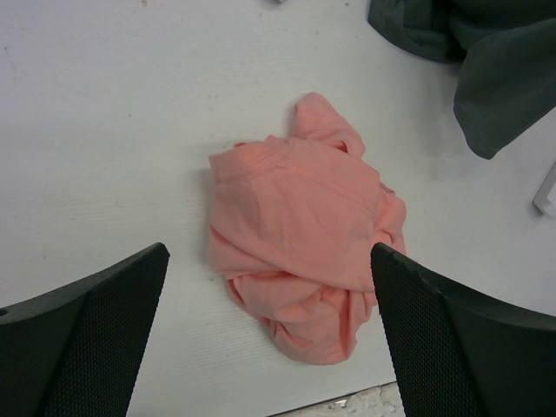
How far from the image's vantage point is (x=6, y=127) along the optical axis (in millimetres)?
312

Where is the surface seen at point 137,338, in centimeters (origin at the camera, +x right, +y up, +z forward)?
(-5.2, -4.6, 12.1)

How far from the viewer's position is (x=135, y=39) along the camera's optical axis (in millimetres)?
362

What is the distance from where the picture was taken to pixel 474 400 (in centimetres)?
7.4

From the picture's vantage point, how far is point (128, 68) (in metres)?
0.355

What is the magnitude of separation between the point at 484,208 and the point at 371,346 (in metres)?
0.263

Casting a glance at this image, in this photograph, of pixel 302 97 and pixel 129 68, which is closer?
pixel 129 68

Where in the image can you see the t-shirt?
[300, 252]

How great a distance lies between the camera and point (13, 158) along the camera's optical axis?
0.311 metres

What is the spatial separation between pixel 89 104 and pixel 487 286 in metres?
0.539

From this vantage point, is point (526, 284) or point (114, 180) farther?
point (526, 284)

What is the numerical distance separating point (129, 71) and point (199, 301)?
252 mm

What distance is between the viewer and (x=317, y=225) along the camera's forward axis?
292 millimetres

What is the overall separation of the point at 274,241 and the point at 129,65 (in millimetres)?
248

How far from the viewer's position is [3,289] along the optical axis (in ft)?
0.963

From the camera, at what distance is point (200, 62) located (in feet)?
1.253

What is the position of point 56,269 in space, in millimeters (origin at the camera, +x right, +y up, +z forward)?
(-210, -54, 308)

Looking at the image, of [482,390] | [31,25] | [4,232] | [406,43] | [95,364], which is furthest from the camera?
[406,43]
